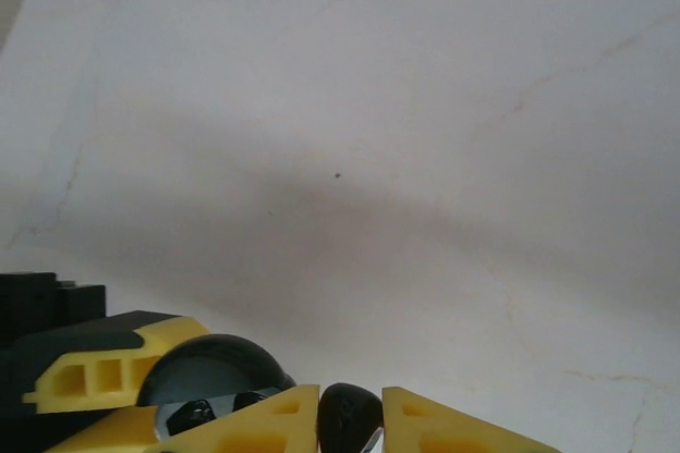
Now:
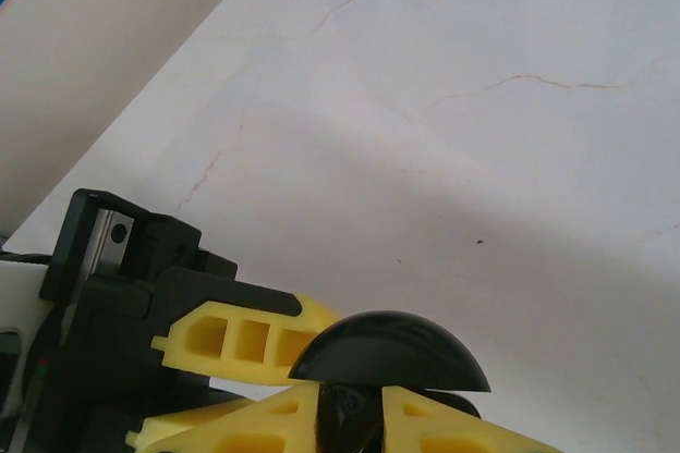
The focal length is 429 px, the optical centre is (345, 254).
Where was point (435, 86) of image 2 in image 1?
[269, 21]
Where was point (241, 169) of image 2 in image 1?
[107, 156]
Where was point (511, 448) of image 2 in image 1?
on the gripper
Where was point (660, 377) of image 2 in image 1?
[504, 262]
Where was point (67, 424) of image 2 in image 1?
moved
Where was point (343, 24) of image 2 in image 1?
out of view
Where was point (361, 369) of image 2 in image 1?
moved
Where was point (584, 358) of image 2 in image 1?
[441, 262]
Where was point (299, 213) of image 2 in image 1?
[171, 188]
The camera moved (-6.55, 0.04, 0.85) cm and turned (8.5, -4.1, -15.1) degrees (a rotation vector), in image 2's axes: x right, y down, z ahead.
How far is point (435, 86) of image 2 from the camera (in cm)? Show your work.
Same point in image 1: (269, 21)
Lens distortion: small
Corrected for the turn = (269, 21) rotated by (-8.5, 4.1, 15.1) degrees = (355, 91)
Parallax in x = 355 − 435 = -80 px
Pixels from centre = 355 − 345 = 10 px
Depth = (focal length × move right − pixels from centre × move ahead) / parallax = (429 × (-6.55) − 10 × 0.85) / (-80) = (-2809.95 − 8.5) / (-80) = -2818.45 / (-80) = 35.2 cm
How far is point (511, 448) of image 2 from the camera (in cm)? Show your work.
Same point in image 1: it moves with the camera, so can't triangulate
Estimated depth ≈ 6.5 cm
